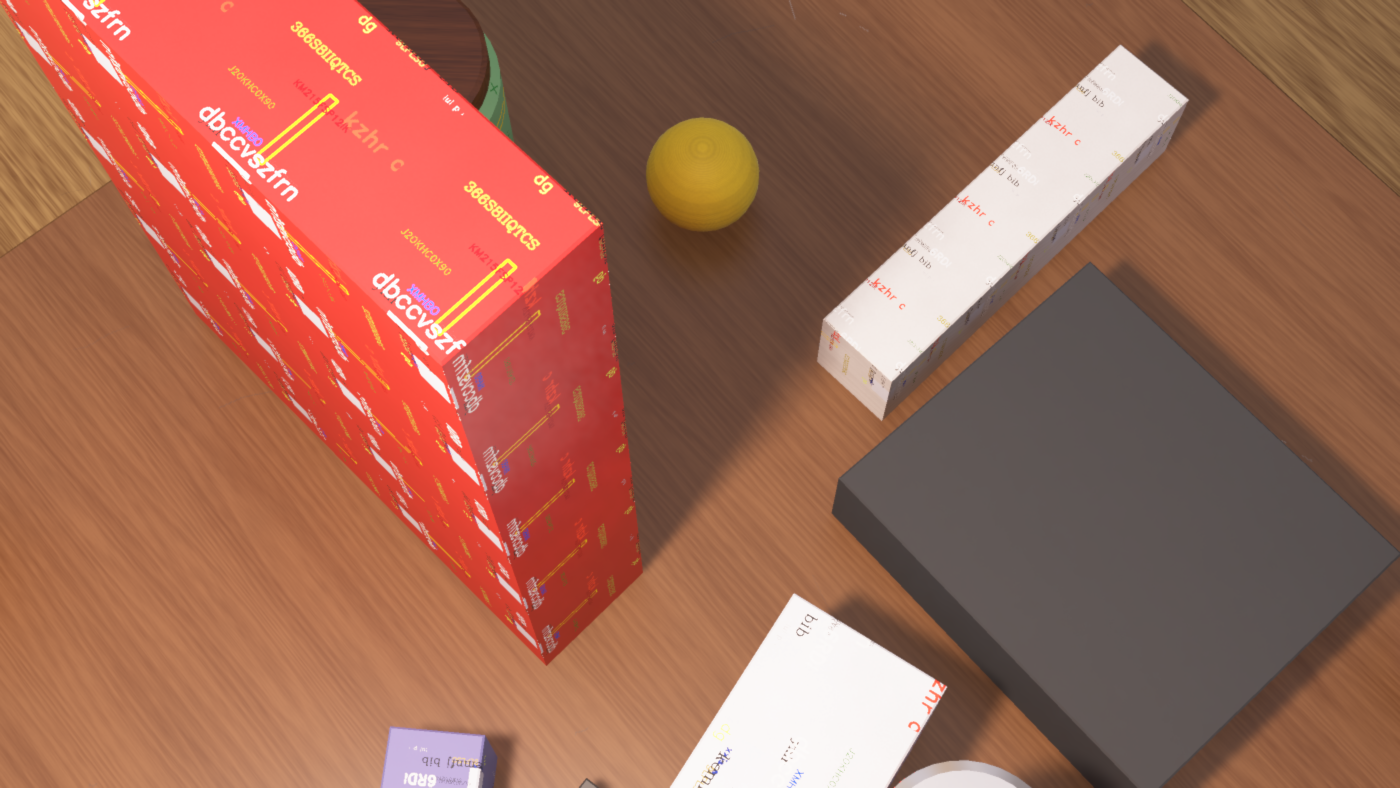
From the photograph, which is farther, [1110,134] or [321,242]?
[1110,134]

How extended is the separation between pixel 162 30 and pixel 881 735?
34.5 centimetres

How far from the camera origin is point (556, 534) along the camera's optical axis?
63.2 cm

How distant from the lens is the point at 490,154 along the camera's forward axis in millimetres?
475

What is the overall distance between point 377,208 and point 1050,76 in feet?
1.511

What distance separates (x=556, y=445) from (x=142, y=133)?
15.3 cm

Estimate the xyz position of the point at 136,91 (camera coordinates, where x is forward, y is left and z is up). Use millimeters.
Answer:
(507, 152, 82)

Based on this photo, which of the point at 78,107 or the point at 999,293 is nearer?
the point at 78,107

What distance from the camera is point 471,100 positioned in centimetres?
73.4

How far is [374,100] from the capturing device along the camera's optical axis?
48.1cm

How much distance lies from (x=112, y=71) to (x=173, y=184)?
70 mm

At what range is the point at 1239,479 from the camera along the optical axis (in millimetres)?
731

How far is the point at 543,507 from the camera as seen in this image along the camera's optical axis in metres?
0.599

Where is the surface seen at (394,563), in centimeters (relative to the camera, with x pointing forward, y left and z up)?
(76.8, 12.5, -6.9)

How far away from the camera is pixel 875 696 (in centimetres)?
66.9

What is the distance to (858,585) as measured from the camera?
764mm
